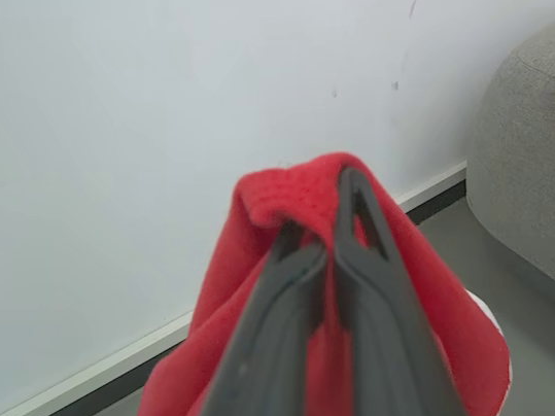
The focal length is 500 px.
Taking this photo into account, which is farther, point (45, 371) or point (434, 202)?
point (434, 202)

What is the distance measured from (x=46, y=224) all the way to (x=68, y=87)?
5.35 inches

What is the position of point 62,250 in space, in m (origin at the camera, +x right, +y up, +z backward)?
(-0.208, -0.041, -0.515)

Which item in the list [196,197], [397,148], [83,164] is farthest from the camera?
[397,148]

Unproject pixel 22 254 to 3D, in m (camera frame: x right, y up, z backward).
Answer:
(-0.238, -0.043, -0.497)

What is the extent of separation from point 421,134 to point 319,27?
24.0cm

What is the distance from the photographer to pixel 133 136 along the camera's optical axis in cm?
48.9

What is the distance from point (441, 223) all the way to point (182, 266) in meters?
0.380

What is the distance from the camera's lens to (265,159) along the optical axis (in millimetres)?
573

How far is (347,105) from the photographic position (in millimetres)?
594

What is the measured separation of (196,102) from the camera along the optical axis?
1.646 ft

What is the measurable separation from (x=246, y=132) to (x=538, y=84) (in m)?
0.309

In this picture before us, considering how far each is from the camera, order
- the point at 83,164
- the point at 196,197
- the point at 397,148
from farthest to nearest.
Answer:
the point at 397,148, the point at 196,197, the point at 83,164

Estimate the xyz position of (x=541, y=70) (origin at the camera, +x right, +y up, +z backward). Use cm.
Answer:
(27.4, 14.2, -48.6)

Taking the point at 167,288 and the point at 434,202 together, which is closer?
the point at 167,288

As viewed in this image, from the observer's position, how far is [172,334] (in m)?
0.619

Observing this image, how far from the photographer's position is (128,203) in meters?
0.522

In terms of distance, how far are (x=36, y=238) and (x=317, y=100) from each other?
320 mm

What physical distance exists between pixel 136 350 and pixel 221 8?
396 mm

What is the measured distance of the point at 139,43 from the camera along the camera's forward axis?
448 mm

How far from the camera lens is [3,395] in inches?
22.26

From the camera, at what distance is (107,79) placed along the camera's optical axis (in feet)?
1.483

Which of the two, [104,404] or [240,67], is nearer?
[240,67]
